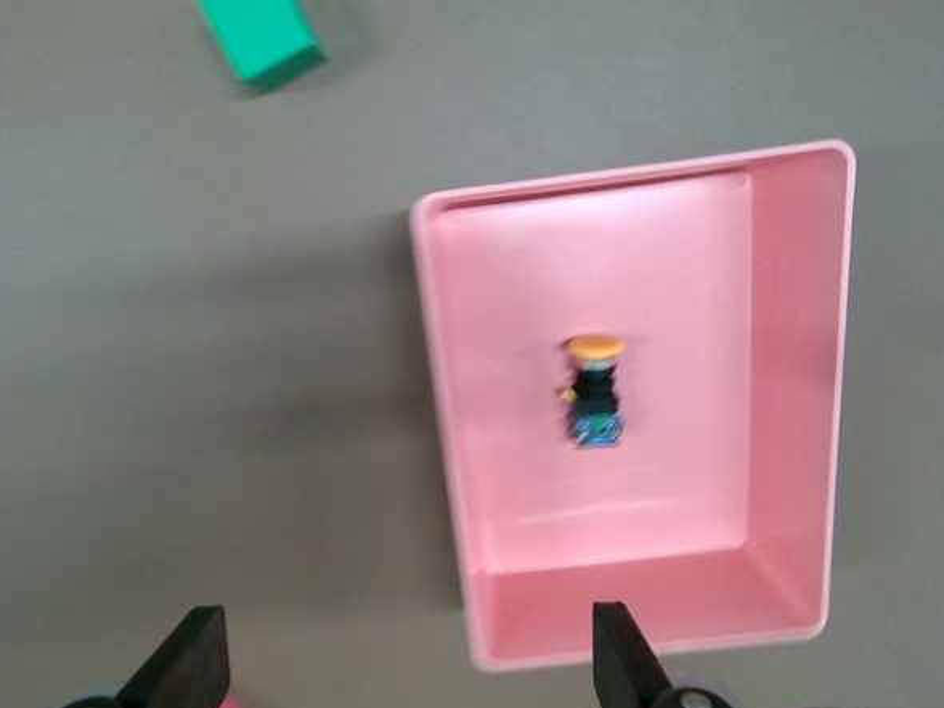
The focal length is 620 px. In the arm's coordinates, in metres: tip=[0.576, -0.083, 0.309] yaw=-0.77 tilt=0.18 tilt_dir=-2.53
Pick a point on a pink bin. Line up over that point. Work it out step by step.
Pink bin: at (710, 260)
Going straight down, the gripper lands at: (442, 378)
Error right in the image ≈ 0.193 m
Error up in the image ≈ 0.061 m
Image right, in the arm's axes = (cos(yaw), sin(yaw)) = (cos(-0.77), sin(-0.77)) = (0.718, -0.696)
Image up, in the arm's axes = (-sin(yaw), cos(yaw)) = (0.696, 0.718)
Move = error right × image right + error up × image up = 0.193 × (0.718, -0.696) + 0.061 × (0.696, 0.718) = (0.181, -0.091) m
Target = tip + move = (0.576, -0.083) + (0.181, -0.091) = (0.757, -0.174) m
Distance to move = √(0.181² + (-0.091)²) = 0.203 m
Lined up before the move (within 0.02 m)? 0.203 ≥ 0.02, so no
